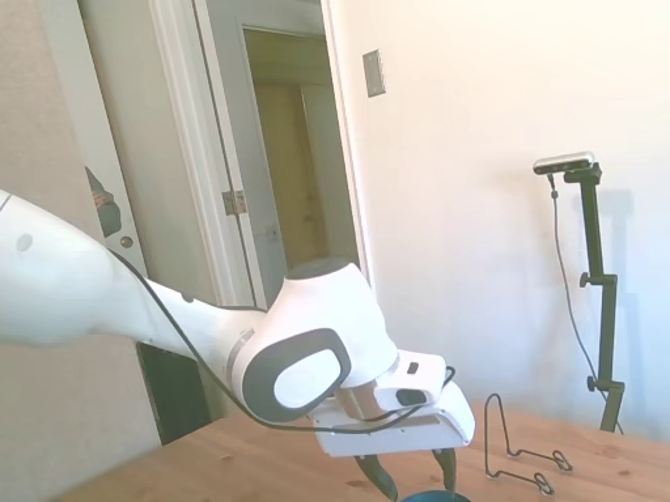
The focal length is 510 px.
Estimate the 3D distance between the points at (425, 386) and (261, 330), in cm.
18.1
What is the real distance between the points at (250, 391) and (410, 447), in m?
0.22
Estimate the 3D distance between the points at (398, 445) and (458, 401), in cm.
9.7
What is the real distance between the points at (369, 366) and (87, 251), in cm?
27.9
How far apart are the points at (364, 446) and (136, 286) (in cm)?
31.5
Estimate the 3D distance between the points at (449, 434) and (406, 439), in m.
0.06
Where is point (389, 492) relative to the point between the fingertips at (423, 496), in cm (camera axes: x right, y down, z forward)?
-4.5, -0.6, -0.2
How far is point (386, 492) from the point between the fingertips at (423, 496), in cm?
4.9
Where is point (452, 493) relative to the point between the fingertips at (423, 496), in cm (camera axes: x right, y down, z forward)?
3.5, -1.5, -3.3
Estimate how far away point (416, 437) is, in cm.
59.8
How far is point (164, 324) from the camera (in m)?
0.53
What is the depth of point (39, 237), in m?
0.37
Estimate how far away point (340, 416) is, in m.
0.61
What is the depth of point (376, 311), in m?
0.55
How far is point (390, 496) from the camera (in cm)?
67.5
